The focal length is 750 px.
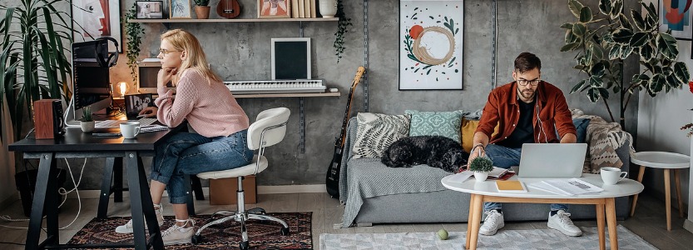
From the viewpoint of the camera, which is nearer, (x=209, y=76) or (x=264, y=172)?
(x=209, y=76)

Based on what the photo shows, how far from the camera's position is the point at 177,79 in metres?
4.07

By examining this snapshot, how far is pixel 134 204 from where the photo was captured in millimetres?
3592

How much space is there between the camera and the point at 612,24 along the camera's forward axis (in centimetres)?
500

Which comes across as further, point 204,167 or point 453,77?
point 453,77

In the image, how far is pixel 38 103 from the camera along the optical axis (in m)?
3.56

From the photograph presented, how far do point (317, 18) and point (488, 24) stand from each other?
1.25 metres

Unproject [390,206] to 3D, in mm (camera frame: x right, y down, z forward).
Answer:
(267, 491, 4527)

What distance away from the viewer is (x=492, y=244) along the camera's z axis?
4.15 meters

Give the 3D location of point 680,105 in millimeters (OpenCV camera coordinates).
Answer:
(2203, -129, 4938)

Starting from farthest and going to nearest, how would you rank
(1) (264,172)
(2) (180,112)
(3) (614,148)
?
1. (1) (264,172)
2. (3) (614,148)
3. (2) (180,112)

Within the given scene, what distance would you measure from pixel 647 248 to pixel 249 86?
2.68 meters

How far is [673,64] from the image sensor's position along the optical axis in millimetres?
4984

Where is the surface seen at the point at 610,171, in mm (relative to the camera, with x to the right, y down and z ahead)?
(1252, 219, 3551)

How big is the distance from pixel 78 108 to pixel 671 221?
11.7 ft

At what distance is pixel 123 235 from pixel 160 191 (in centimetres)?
55

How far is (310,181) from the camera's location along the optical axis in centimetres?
556

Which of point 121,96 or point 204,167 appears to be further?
point 121,96

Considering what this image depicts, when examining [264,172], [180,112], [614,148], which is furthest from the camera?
[264,172]

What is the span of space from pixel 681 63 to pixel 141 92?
3529mm

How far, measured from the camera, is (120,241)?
168 inches

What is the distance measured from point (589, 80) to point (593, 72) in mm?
97

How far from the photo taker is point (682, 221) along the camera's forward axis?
15.2 ft
